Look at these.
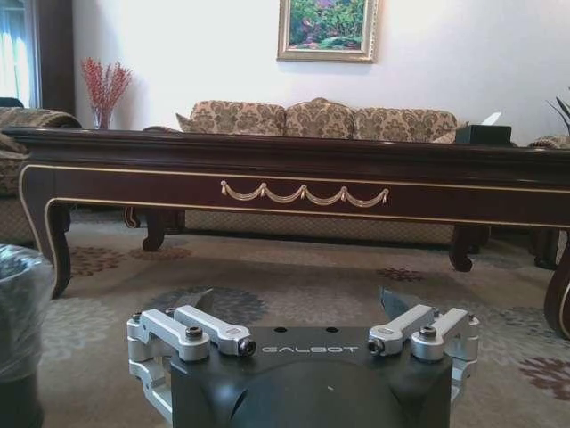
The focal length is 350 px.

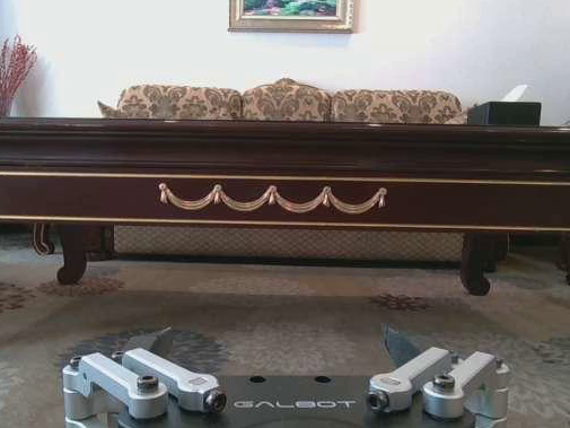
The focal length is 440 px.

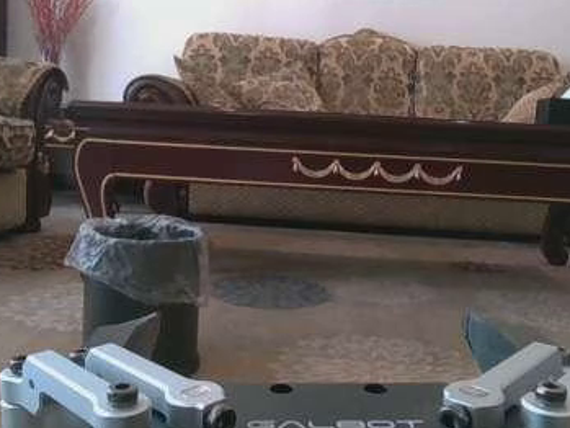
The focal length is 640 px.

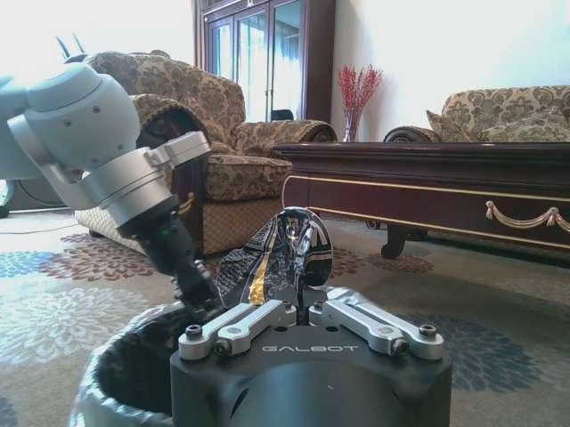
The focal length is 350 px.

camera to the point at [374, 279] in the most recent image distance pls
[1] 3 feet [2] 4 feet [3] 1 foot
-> [2] 4 feet
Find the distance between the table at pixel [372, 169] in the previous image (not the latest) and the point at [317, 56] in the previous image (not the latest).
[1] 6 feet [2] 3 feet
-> [1] 6 feet
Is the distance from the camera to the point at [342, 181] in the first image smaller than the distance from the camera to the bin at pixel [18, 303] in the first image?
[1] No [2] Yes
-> [1] No
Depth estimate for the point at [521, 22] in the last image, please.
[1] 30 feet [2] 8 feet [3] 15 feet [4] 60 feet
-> [2] 8 feet
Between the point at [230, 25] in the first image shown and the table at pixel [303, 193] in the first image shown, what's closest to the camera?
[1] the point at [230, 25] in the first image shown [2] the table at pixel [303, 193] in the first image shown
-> [2] the table at pixel [303, 193] in the first image shown
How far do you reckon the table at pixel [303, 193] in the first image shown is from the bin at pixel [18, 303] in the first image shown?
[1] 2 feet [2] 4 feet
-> [1] 2 feet
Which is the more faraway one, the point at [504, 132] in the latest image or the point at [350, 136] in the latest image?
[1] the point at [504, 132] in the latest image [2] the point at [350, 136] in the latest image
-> [2] the point at [350, 136] in the latest image
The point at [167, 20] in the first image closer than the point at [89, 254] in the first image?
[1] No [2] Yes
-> [1] No
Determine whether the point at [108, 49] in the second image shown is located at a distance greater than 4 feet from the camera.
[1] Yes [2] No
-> [1] Yes
